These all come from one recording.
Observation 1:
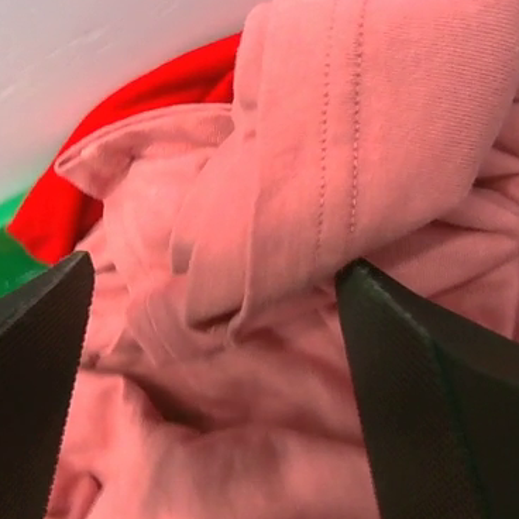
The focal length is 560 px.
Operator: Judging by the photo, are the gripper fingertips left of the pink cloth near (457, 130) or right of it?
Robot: left
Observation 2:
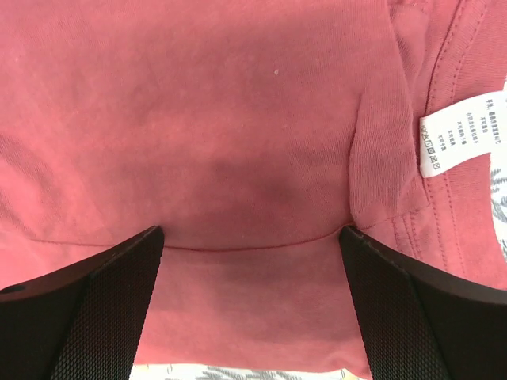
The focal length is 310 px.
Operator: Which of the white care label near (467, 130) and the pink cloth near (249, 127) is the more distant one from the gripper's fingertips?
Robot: the white care label
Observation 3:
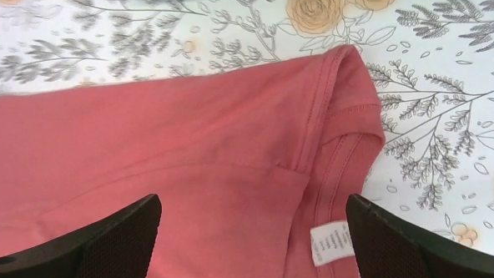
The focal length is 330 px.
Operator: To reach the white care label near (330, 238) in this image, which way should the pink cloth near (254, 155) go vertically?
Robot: down
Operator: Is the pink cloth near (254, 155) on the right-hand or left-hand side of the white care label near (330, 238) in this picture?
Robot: left
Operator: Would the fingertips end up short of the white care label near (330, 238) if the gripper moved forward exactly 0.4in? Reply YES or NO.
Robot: YES
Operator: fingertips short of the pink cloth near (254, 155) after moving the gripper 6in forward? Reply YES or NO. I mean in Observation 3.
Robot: NO
